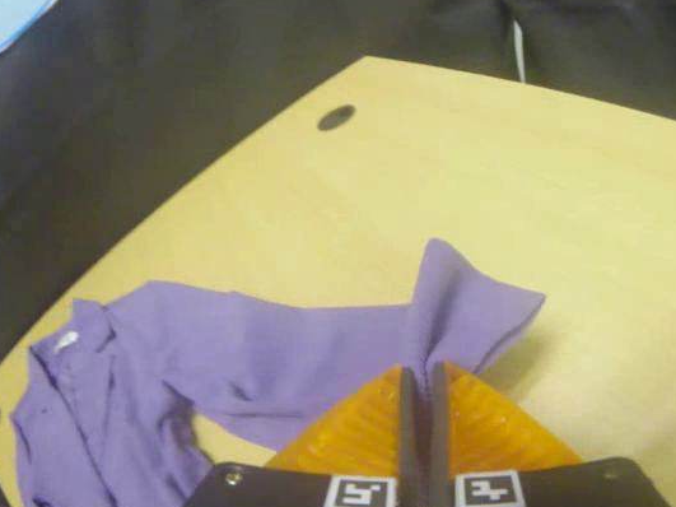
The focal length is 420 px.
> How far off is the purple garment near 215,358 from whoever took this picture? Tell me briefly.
Somewhere near 29.5 cm.
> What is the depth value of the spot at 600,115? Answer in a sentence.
It's about 26.2 cm away.
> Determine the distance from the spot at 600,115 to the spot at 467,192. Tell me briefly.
13.8 cm or so.
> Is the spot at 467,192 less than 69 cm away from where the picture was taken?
Yes.
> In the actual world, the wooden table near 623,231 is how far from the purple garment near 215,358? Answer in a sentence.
It comes to 29.7 cm.
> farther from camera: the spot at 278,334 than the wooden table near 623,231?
Yes.
